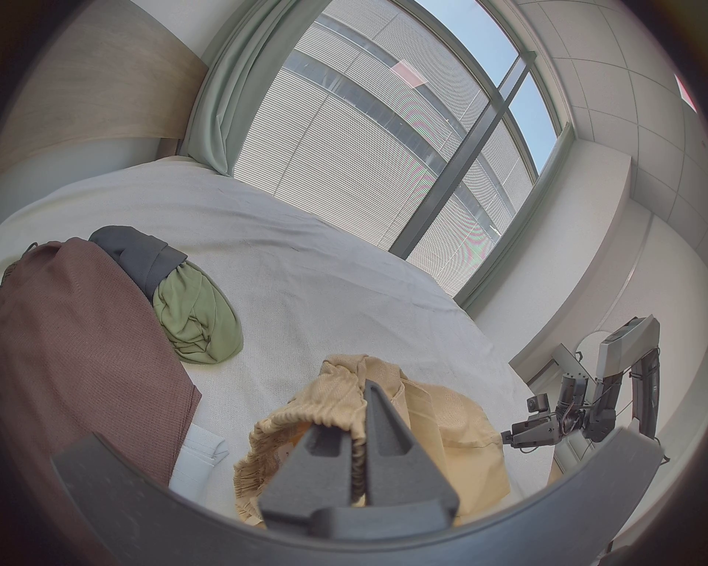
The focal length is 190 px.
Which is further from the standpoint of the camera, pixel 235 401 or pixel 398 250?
pixel 398 250

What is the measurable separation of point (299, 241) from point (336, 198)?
0.711 metres

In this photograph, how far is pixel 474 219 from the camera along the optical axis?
1513mm

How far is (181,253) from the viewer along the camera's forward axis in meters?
0.229

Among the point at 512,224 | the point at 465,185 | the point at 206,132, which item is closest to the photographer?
the point at 206,132

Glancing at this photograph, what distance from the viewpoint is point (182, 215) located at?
333 mm

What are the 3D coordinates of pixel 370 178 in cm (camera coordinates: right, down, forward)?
(10.7, -70.7, 117.9)

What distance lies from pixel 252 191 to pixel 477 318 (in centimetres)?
225.4

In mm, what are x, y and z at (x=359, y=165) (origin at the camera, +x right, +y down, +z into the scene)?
(36, -759, 1104)

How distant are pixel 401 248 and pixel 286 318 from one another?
52.35 inches

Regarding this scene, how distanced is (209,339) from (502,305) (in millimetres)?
2236

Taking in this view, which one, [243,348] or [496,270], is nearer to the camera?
[243,348]

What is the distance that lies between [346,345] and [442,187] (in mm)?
1443

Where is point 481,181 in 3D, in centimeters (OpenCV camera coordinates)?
(108.2, -87.1, 131.8)

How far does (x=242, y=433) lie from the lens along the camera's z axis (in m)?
0.140

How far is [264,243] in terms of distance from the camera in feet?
1.513

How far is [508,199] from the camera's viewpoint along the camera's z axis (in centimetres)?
149.2

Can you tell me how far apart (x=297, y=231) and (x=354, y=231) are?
76.3cm

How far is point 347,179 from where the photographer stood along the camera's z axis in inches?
44.66

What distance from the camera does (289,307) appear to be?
13.10 inches

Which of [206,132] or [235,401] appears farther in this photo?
[206,132]

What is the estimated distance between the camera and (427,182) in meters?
1.322

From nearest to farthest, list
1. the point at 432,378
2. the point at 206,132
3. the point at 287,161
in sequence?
the point at 432,378, the point at 206,132, the point at 287,161
